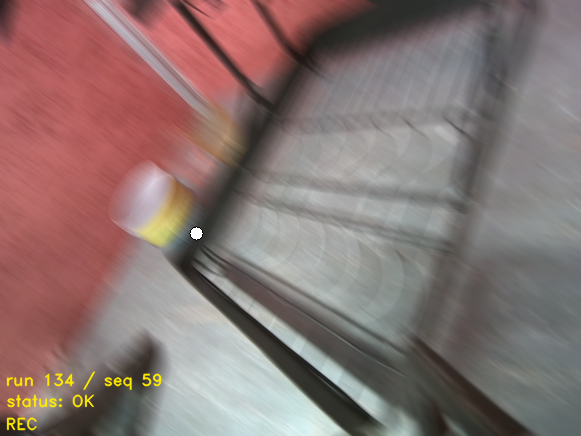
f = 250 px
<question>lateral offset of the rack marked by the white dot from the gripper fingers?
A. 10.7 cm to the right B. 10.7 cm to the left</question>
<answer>B.</answer>
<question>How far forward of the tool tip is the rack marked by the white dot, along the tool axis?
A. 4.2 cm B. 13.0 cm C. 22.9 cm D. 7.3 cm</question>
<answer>C.</answer>
